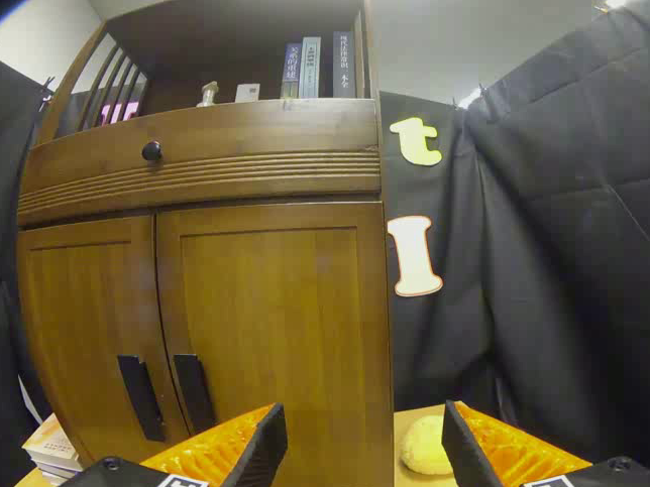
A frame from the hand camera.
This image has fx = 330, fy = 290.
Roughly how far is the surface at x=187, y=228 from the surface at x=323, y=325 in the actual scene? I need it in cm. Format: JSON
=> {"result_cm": 19.7}
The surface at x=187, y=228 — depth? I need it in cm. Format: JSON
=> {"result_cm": 34.1}
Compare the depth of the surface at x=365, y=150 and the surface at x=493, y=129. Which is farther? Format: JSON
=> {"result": "surface at x=493, y=129"}
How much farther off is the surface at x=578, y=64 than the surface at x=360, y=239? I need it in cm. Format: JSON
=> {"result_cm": 18.7}
